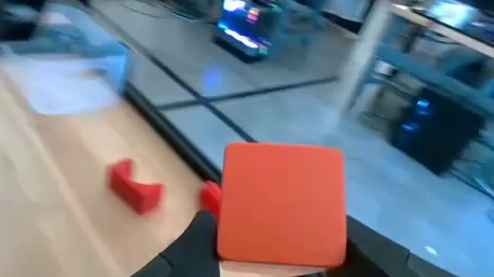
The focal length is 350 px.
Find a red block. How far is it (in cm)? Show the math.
Position in the image: (141, 195)
Endpoints: (110, 166), (157, 204)
Span in pixels = sqrt((157 - 110)^2 + (204 - 166)^2) = 60 px
Physical span ≈ 6.7 cm
Distance from the camera = focal length * physical span / span in pixels = 350 * 6.7 / 60 = 39.1 cm
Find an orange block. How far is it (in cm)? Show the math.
Position in the image: (283, 214)
Endpoints: (222, 205), (345, 213)
Span in pixels = sqrt((345 - 222)^2 + (213 - 205)^2) = 123 px
Physical span ≈ 3.0 cm
Distance from the camera = focal length * physical span / span in pixels = 350 * 3.0 / 123 = 8.5 cm
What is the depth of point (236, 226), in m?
0.09
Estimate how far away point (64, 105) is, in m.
0.49
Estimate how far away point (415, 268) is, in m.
0.07
